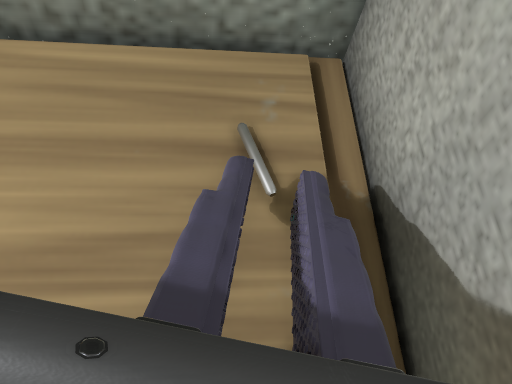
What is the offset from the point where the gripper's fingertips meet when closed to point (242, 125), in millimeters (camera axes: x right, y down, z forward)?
(-15, -36, 50)

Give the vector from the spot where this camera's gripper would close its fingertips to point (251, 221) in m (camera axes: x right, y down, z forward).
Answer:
(-0.010, 0.017, 0.028)

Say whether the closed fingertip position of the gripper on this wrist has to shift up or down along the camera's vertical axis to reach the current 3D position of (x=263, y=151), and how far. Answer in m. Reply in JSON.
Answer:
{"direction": "up", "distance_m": 0.021}

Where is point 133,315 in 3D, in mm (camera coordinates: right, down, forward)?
(-55, 55, 206)

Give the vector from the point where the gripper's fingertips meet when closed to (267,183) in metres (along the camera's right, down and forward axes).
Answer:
(-0.002, -0.003, 0.034)

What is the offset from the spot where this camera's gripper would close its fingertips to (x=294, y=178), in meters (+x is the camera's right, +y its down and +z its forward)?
(0.013, -0.006, 0.044)

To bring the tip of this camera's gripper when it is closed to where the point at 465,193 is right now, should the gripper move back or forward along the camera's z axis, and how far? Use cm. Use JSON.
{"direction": "back", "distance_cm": 2.9}

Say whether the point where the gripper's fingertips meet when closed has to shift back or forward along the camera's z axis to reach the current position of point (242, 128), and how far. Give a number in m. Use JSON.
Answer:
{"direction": "forward", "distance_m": 0.049}

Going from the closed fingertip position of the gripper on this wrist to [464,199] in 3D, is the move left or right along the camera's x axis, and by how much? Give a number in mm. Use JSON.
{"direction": "right", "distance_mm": 74}

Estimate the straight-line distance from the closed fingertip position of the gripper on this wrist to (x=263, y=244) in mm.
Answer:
36

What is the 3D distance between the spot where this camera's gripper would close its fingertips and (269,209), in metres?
0.03

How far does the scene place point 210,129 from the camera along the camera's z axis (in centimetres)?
26.2

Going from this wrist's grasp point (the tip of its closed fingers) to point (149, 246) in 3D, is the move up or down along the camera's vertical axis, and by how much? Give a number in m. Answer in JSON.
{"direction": "down", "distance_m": 0.028}

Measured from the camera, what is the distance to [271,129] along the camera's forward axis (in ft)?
0.88

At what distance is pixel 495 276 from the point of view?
0.16 meters

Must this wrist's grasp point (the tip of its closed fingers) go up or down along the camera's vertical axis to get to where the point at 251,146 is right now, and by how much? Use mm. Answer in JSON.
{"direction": "up", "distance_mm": 23}

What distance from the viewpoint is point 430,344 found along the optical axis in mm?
204

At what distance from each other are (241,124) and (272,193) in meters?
0.05
